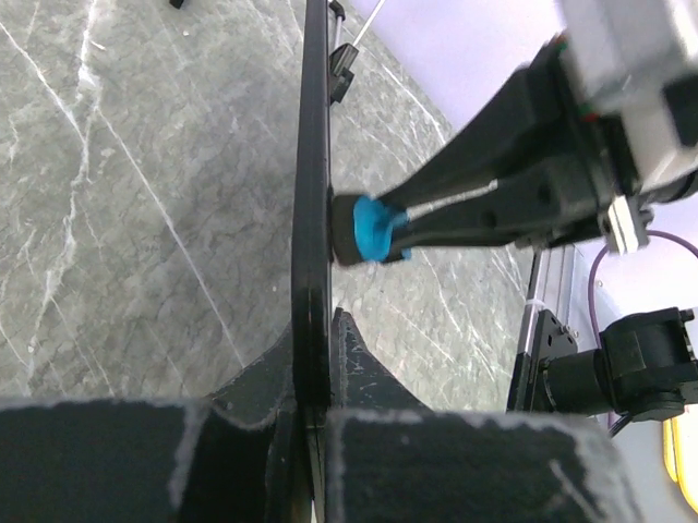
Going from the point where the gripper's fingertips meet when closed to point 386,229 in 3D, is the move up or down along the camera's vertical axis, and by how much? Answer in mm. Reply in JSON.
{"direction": "up", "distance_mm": 34}

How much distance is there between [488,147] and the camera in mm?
185

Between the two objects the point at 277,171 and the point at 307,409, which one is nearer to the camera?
the point at 307,409

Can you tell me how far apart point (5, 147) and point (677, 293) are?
814 millimetres

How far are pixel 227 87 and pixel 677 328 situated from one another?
1.394 ft

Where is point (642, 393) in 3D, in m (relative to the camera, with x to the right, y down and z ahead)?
(0.252, 0.114, 0.399)

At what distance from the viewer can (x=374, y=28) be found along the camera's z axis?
0.614 metres

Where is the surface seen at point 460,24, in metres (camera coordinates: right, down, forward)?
(0.138, -0.292, 0.578)

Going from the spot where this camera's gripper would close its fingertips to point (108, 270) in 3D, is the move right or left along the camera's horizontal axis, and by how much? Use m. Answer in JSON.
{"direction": "left", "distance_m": 0.129}

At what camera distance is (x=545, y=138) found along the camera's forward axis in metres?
0.170

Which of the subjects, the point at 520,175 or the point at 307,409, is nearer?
the point at 307,409

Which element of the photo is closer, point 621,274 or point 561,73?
point 561,73

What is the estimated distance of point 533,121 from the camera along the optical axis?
16.1 centimetres

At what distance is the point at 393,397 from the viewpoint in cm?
8.1

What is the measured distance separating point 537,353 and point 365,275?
24.0cm

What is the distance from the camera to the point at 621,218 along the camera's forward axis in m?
0.159

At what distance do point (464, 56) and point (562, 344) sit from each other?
37.8cm

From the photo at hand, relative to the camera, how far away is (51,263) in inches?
9.68

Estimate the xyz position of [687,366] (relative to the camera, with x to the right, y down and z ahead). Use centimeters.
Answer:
(27.4, 8.5, 37.6)

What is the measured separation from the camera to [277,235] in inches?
13.88

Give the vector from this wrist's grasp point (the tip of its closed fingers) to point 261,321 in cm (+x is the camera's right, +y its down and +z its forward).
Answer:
(-5.2, 2.2, 16.5)

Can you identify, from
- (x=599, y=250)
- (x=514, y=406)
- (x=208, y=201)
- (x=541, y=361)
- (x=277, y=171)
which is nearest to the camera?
(x=208, y=201)

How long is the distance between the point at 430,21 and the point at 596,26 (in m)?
0.540

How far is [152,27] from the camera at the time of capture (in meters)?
0.354

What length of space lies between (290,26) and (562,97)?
380 millimetres

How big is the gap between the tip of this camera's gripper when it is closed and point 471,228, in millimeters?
84

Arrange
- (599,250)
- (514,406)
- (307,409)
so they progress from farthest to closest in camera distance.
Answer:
(599,250)
(514,406)
(307,409)
